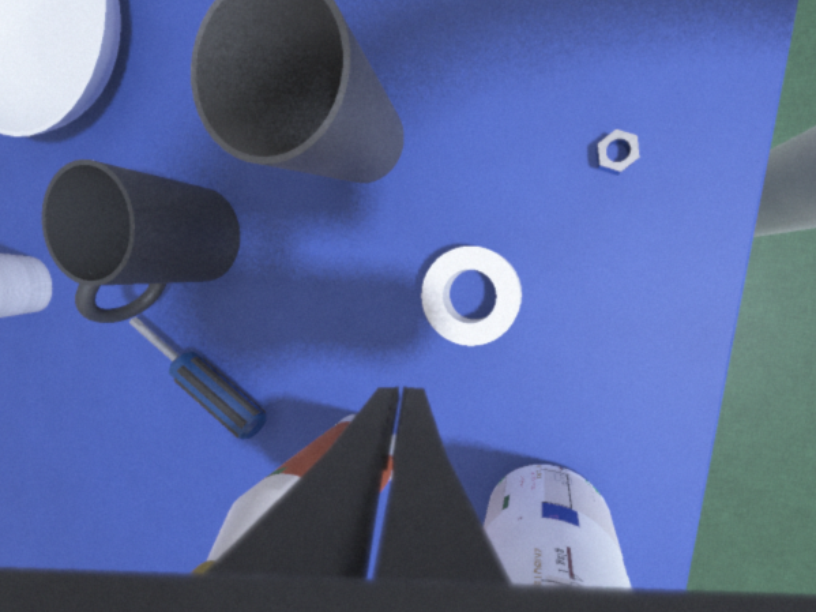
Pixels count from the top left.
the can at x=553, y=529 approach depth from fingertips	1.7 inches.
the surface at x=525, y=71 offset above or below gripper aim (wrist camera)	Up: 4.2 inches.
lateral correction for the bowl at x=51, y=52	Left: 11.8 inches.
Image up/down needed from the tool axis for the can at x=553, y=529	Down.
